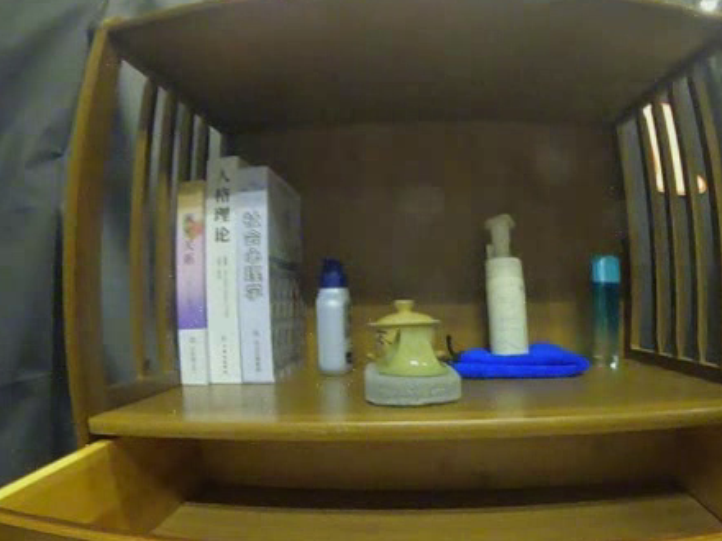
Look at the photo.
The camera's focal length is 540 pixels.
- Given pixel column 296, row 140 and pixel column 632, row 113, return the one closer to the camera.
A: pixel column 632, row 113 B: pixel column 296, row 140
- A
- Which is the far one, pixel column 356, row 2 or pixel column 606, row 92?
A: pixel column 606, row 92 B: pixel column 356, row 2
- A
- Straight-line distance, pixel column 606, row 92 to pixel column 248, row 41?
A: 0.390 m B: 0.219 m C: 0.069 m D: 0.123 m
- A
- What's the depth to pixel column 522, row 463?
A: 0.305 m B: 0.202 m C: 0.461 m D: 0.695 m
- C
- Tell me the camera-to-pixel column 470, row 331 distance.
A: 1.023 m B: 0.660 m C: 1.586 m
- B
